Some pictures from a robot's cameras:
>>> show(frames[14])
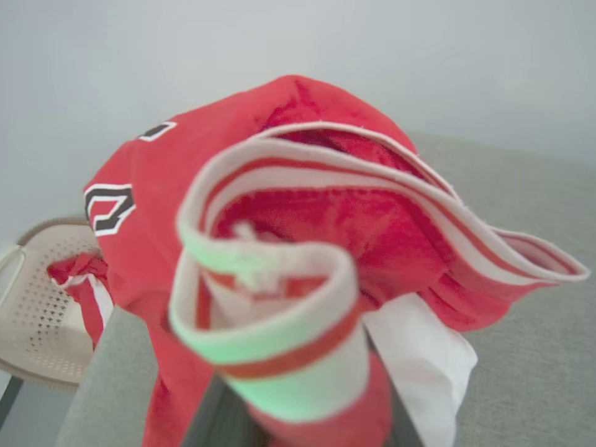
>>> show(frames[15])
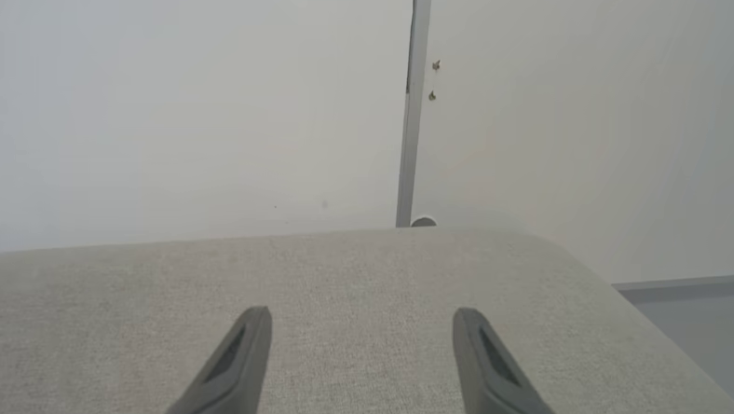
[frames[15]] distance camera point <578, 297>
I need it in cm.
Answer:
approximately 36.4 cm
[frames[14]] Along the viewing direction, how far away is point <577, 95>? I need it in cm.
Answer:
approximately 32.3 cm
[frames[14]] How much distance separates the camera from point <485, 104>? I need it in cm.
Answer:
approximately 37.5 cm
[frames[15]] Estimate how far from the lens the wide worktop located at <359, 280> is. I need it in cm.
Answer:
approximately 35.8 cm
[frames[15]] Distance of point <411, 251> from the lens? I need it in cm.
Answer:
approximately 41.1 cm
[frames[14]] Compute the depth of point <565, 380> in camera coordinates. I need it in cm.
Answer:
approximately 20.1 cm
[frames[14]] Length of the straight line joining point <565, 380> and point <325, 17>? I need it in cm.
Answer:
approximately 41.2 cm
